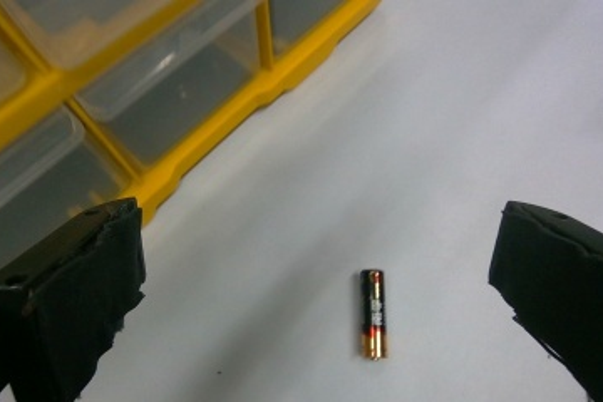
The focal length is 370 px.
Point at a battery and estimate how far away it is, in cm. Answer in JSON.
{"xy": [372, 314], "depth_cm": 20.4}
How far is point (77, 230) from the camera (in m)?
0.075
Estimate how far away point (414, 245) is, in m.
0.233
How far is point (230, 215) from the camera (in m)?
0.245
